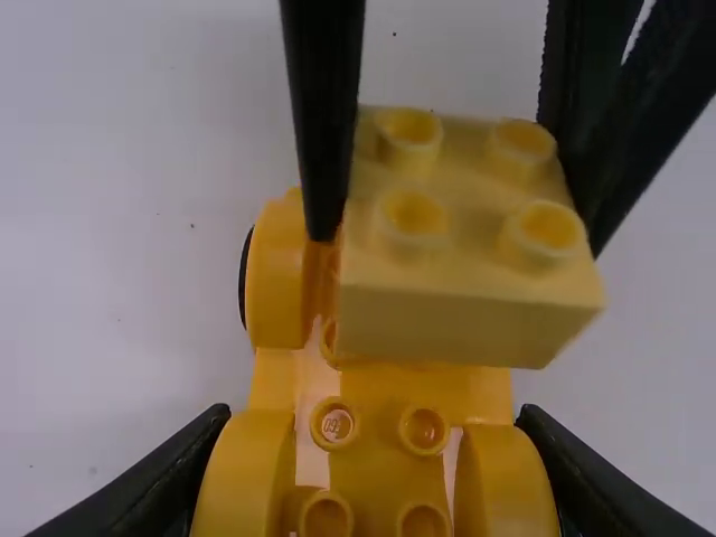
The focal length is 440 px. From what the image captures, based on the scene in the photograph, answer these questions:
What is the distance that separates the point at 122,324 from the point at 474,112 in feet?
0.39

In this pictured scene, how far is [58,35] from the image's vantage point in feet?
0.49

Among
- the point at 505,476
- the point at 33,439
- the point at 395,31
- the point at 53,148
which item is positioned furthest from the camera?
the point at 395,31

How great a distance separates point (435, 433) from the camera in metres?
0.08

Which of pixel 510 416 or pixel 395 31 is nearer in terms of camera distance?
pixel 510 416

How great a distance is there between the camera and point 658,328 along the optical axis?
11.1 centimetres

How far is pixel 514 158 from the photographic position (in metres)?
0.06

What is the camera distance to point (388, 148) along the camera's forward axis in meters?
0.06

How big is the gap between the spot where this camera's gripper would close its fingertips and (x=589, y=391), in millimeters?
54

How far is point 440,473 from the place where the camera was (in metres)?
0.08

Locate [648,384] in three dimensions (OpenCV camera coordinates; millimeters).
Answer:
(68, 27, 105)

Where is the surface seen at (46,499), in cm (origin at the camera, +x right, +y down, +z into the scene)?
(-6.8, 4.8, 9.2)

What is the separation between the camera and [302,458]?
8.1 cm

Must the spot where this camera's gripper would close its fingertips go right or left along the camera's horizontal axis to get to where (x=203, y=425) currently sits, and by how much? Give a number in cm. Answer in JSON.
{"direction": "left", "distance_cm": 3.0}

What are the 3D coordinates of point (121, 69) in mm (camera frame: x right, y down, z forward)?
(-82, -68, 145)

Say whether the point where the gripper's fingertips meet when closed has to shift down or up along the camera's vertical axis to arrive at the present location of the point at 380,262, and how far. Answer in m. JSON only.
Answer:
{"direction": "up", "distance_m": 0.036}

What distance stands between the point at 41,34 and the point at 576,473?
0.20 meters

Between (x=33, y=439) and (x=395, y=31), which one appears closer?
(x=33, y=439)

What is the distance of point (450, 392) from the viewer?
87 millimetres

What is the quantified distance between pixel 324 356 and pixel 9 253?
0.310ft

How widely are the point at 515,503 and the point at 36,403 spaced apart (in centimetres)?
10.5

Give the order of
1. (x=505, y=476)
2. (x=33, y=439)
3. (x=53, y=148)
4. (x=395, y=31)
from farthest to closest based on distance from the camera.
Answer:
1. (x=395, y=31)
2. (x=53, y=148)
3. (x=33, y=439)
4. (x=505, y=476)

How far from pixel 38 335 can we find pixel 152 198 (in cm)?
4.5

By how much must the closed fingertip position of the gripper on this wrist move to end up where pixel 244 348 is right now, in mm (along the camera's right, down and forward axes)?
(-31, -16, 12)

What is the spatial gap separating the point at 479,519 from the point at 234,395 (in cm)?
6.0

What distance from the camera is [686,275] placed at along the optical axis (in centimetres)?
11.8

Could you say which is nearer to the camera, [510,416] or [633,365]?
[510,416]
